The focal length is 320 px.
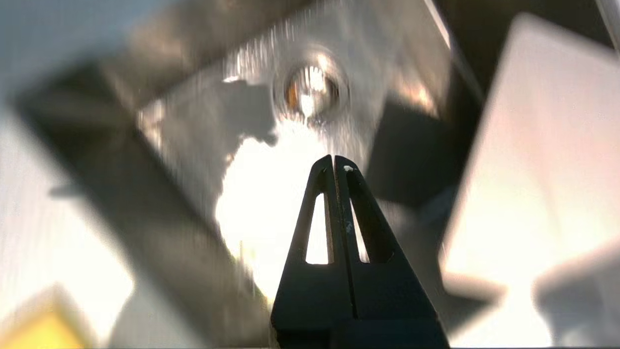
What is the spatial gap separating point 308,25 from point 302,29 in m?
0.012

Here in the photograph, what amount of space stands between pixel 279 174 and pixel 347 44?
213mm

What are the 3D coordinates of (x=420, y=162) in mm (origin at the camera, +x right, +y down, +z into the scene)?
(168, -19, 487)

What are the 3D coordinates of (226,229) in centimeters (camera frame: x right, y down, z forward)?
(-11.4, 7.6, 44.1)

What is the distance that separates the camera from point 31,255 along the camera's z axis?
0.254 m

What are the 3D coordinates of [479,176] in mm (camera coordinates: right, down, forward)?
(148, 2, 279)

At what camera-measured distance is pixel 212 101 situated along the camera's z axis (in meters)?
0.436

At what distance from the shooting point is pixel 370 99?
0.474 metres

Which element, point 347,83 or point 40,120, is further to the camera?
point 347,83

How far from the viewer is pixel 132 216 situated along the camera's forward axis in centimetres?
27.3

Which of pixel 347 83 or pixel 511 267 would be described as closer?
pixel 511 267

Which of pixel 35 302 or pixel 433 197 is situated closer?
pixel 35 302

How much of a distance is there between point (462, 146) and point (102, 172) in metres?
0.468

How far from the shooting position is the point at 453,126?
49.2cm

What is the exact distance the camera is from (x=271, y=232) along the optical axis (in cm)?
44.7

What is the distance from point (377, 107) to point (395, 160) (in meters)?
0.082

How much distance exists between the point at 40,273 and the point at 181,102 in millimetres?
252

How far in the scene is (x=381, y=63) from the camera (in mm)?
474

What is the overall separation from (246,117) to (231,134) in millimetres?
32

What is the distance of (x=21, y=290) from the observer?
0.829ft

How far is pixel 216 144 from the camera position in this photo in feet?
1.437
